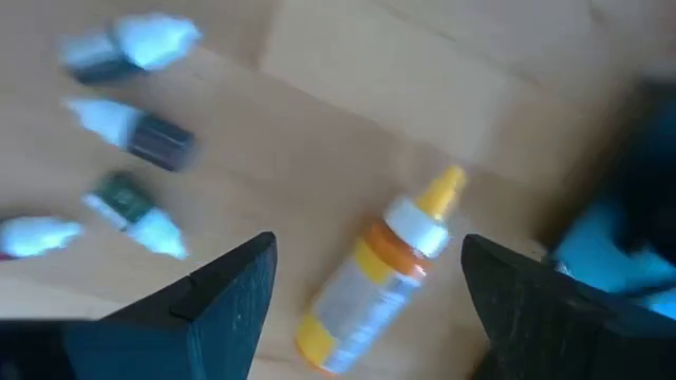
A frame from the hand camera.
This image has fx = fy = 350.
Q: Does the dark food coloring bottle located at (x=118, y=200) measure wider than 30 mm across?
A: Nope
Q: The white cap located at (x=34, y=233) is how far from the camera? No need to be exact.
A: Around 153 mm
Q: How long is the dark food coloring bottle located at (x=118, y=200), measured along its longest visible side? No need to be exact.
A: Around 46 mm
